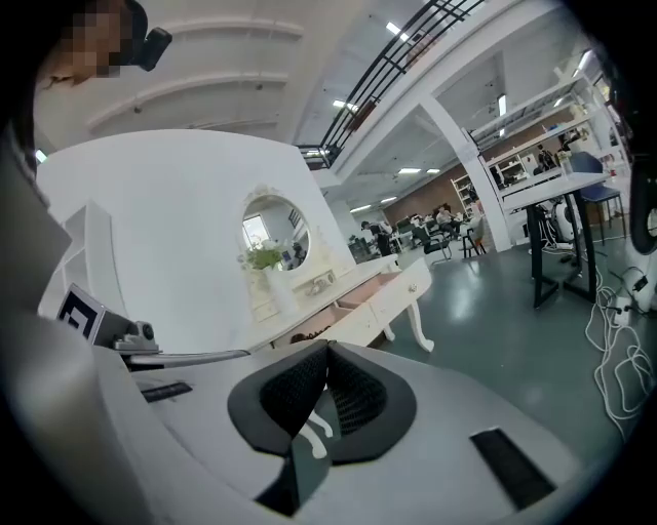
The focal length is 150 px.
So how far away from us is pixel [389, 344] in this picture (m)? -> Maybe 1.18 metres.
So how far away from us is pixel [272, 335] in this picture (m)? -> Maybe 0.51 metres.
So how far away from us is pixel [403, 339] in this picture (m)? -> Maybe 1.14 metres.
